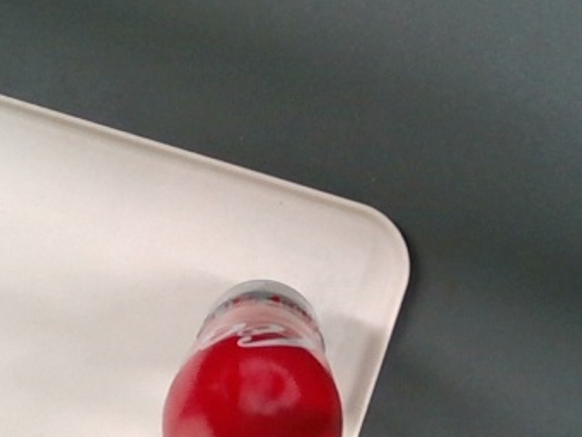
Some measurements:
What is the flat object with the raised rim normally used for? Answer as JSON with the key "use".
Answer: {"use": "holding or carrying items"}
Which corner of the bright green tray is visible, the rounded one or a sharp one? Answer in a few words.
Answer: A rounded one, but the tray is off-white.
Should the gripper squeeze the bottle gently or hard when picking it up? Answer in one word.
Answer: Gently
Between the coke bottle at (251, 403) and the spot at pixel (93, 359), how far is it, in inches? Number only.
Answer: 9.6
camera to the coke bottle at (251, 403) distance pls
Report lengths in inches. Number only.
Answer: 5.6
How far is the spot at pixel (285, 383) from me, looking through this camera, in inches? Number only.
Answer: 5.9
